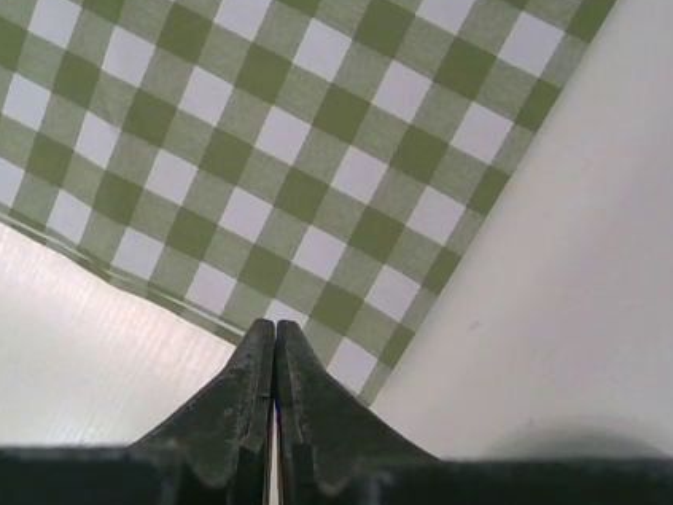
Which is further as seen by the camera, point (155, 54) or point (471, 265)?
point (471, 265)

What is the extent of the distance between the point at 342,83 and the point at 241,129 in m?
0.061

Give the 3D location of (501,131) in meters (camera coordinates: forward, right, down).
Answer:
(0.343, 0.088, -0.065)

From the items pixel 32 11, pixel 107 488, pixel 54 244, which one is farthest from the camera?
pixel 54 244

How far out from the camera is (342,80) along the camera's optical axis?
1.111 ft

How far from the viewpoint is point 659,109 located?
1.117ft

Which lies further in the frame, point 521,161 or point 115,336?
point 115,336

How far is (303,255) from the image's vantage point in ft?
1.190

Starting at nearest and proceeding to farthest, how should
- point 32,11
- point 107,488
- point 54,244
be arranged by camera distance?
point 107,488 → point 32,11 → point 54,244

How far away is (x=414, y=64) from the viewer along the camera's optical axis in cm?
33.6

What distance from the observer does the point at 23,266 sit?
370mm

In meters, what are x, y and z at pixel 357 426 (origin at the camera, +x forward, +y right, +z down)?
(0.085, 0.003, 0.024)

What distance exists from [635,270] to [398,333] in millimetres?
136

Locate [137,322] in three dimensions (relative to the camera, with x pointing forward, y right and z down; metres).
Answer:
(0.377, -0.124, 0.044)

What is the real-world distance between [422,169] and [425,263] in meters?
0.054

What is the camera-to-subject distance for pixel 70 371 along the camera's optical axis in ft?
1.268

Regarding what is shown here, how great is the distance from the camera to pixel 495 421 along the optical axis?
15.21 inches

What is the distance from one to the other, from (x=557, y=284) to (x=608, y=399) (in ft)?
0.260

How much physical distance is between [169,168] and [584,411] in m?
0.285

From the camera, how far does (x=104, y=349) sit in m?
0.382

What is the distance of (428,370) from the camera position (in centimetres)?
37.9

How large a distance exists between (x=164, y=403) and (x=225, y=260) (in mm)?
106

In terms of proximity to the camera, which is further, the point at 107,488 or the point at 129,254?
the point at 129,254
